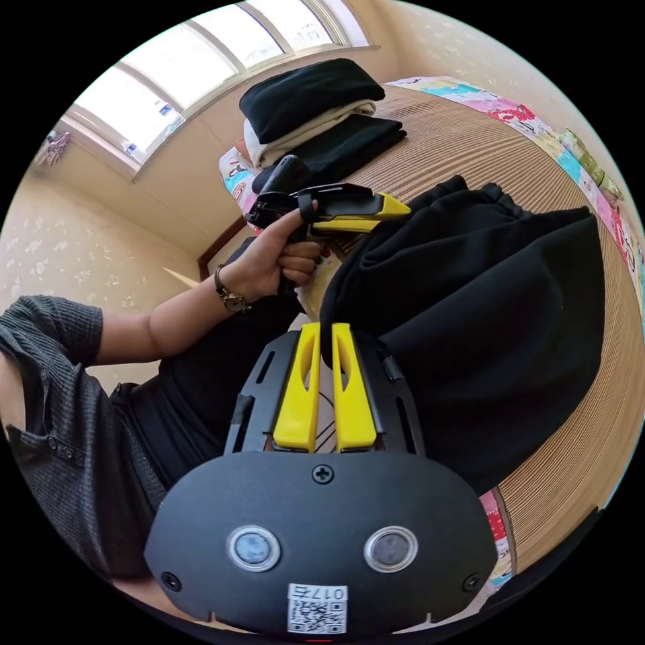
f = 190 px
Query: In this photo, does the spot at (279, 273) lie less than 15 centimetres from the point the shot was taken from?
1) Yes
2) No
Result: 2)
